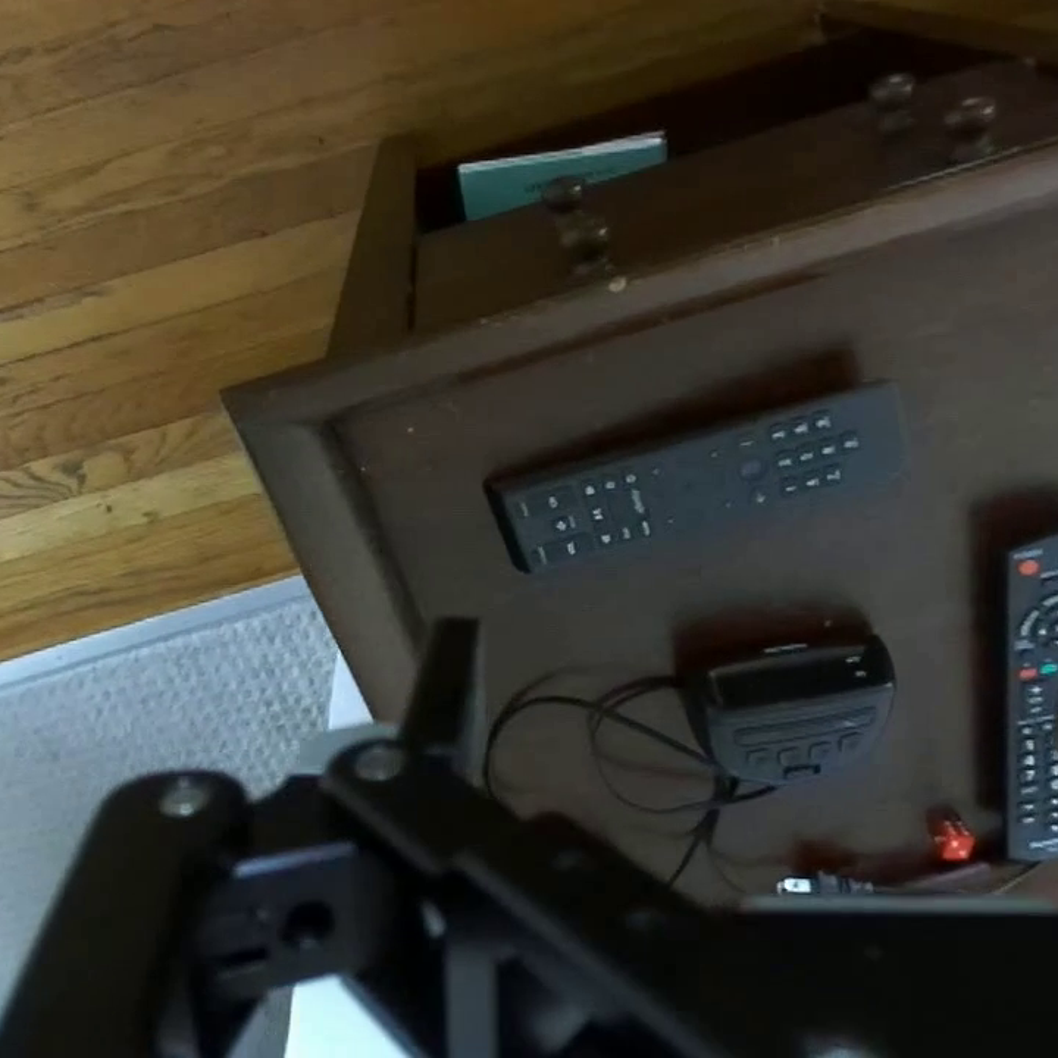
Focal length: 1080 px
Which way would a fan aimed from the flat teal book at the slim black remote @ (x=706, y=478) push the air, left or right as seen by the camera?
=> Right.
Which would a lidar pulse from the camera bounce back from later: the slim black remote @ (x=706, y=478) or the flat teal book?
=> The flat teal book.
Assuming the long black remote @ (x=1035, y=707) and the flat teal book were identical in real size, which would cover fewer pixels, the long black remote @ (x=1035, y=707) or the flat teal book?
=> The flat teal book.
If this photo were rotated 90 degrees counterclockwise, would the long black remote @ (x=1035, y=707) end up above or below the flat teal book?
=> Above.
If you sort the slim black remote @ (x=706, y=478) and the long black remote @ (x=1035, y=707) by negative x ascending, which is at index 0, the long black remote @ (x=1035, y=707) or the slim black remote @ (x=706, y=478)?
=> The long black remote.
